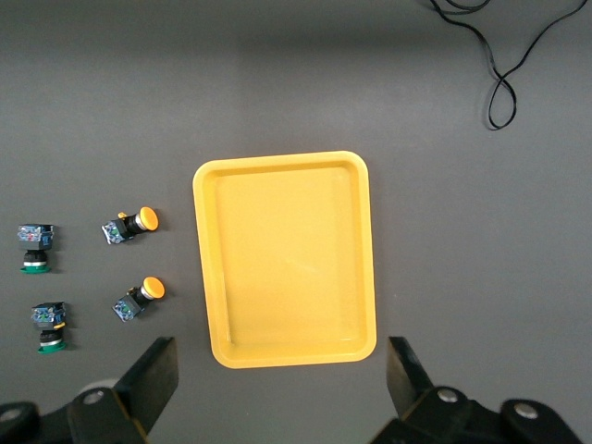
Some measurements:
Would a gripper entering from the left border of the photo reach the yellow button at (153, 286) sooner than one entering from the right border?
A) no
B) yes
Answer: B) yes
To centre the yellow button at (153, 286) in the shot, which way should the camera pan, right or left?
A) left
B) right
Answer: A) left
